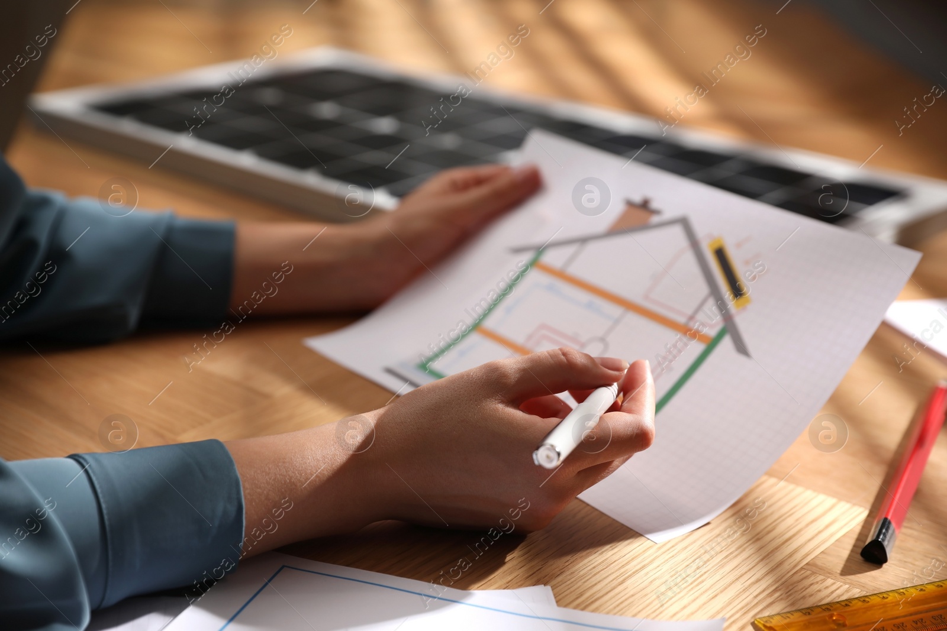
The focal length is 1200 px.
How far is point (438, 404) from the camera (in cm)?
46.8
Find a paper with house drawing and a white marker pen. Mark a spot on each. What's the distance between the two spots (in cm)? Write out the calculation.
Paper with house drawing: pixel (661, 304), depth ~ 55.7 cm
White marker pen: pixel (574, 427), depth ~ 43.4 cm
Offset in the image plane ~ 6.8 cm
Depth offset = 55.7 - 43.4 = 12.3 cm
Straight-line distance = sqrt(offset in the image plane**2 + depth offset**2) = sqrt(6.8**2 + 12.3**2) = 14.1 cm
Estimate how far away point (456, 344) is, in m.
0.58
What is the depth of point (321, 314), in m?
0.64
